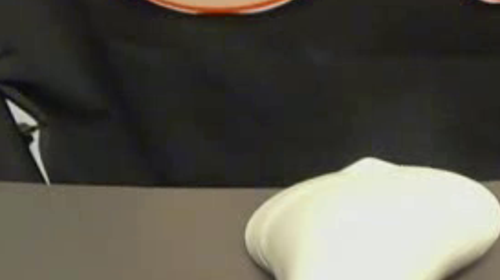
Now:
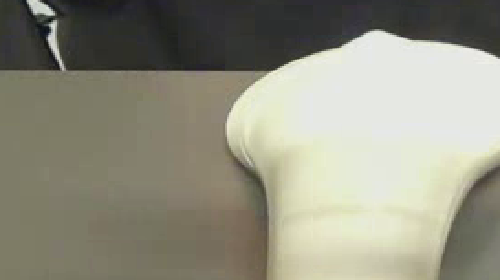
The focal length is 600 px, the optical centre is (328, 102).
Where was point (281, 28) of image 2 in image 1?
[252, 141]
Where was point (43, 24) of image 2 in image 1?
[25, 133]
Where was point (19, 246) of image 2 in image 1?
out of view
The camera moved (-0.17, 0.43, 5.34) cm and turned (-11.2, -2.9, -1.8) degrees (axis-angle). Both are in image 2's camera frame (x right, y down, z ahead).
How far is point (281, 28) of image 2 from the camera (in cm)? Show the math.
Match in image 1: (252, 141)
Lens distortion: too large to triangulate
Depth ≈ 77.2 cm
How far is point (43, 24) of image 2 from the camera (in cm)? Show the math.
Match in image 1: (25, 133)
Lens distortion: too large to triangulate
Depth ≈ 92.9 cm
